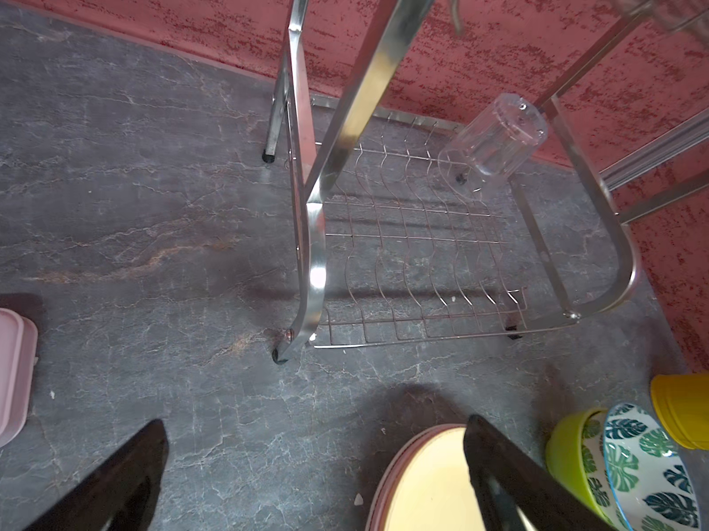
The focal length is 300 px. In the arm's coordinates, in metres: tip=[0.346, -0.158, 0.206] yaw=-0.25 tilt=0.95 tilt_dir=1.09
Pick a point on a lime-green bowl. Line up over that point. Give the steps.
Lime-green bowl: pixel (565, 469)
Going straight down, the gripper lands at: (244, 424)
Offset right in the picture ≈ 0.322 m
Offset up in the picture ≈ -0.043 m
Picture right, in the arm's axes = (cos(yaw), sin(yaw)) = (cos(-0.25), sin(-0.25)) = (0.969, -0.247)
Picture up, in the arm's axes = (-sin(yaw), cos(yaw)) = (0.247, 0.969)
Move = offset right * picture right + offset up * picture up = 0.322 * (0.969, -0.247) + (-0.043) * (0.247, 0.969) = (0.301, -0.121) m
Goal = tip + move = (0.346, -0.158) + (0.301, -0.121) = (0.647, -0.279) m
Length of the move = sqrt(0.301^2 + (-0.121)^2) = 0.324 m
Already lined up (within 0.02 m)? 0.324 >= 0.02, so no
